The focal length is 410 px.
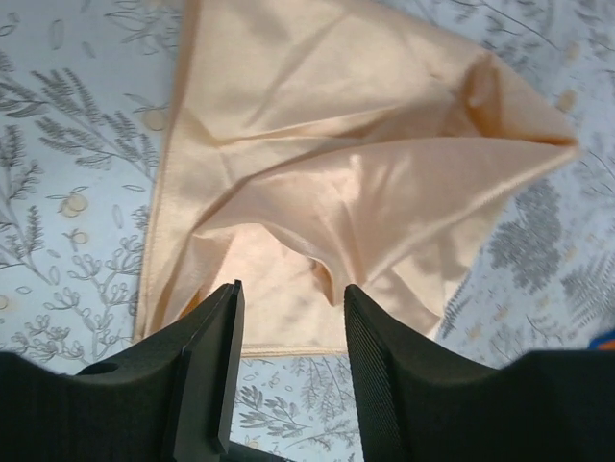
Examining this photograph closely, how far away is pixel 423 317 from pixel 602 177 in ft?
0.765

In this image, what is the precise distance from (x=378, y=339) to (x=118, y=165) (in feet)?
0.591

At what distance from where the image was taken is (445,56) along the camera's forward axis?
0.267m

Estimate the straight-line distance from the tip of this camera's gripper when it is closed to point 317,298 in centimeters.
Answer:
16.1

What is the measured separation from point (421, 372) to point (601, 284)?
52.4 centimetres

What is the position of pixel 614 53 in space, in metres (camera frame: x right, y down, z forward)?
(0.250, -0.144, 0.341)

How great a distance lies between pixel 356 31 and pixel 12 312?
251 mm

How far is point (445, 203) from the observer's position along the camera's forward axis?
261 mm

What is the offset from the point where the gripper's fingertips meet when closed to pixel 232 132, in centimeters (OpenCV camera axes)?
(-3.7, -7.6, 8.5)

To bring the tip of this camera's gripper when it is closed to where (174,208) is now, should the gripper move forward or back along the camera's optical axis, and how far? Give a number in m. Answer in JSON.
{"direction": "forward", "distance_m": 0.087}

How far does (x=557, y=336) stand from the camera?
484 mm

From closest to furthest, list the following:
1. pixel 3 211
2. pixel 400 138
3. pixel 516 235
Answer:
pixel 3 211 → pixel 400 138 → pixel 516 235

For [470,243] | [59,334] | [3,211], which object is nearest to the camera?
[3,211]

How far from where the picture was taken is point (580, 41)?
1.052 ft

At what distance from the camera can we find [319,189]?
261 millimetres

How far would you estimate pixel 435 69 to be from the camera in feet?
0.890

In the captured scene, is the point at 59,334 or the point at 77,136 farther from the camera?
the point at 59,334

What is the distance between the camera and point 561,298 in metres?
0.455

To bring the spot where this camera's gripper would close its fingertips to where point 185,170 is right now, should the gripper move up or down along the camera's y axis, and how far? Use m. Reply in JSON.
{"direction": "up", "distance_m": 0.054}

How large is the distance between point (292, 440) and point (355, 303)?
290mm

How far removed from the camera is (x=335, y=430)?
0.378 m

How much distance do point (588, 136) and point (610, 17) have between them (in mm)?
93

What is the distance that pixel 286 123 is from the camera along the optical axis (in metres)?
0.246

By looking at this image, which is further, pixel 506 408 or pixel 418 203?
pixel 418 203

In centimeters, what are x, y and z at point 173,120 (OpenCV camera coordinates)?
(-7.2, -5.9, 21.9)

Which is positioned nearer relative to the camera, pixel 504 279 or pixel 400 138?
pixel 400 138

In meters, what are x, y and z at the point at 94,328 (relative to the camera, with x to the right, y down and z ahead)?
(-0.129, 0.059, 0.244)
